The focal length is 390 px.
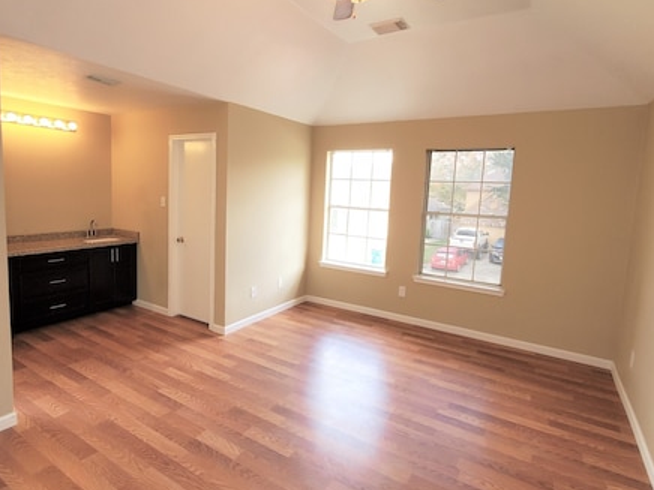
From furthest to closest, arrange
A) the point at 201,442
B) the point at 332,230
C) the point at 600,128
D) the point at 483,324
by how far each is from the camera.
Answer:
1. the point at 332,230
2. the point at 483,324
3. the point at 600,128
4. the point at 201,442

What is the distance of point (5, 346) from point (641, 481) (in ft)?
12.6

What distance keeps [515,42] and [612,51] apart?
2.21ft

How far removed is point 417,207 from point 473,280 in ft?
3.36

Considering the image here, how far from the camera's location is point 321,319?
184 inches

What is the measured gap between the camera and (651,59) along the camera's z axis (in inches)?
105

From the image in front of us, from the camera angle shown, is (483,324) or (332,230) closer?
(483,324)

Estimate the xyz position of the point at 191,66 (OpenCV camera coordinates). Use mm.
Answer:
(-1111, -1455, 3020)

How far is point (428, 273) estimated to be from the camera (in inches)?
185

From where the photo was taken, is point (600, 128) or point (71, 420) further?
point (600, 128)

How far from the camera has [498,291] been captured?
4233mm

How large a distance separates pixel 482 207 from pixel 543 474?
2641mm

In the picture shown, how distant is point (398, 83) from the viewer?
3.97 metres

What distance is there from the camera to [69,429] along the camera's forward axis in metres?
2.38

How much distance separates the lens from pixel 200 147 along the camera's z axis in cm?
411

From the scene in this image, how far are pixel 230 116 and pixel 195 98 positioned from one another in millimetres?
360

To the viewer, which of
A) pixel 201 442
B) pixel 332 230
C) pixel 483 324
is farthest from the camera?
pixel 332 230

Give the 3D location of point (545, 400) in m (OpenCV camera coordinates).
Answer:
(1.67, 1.20, 3.16)

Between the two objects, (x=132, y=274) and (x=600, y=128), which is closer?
(x=600, y=128)

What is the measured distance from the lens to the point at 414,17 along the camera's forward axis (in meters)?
3.03

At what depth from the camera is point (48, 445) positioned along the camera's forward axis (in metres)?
2.23

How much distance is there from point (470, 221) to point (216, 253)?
2792 mm

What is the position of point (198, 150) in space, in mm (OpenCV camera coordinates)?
(-1422, -1047, 4117)
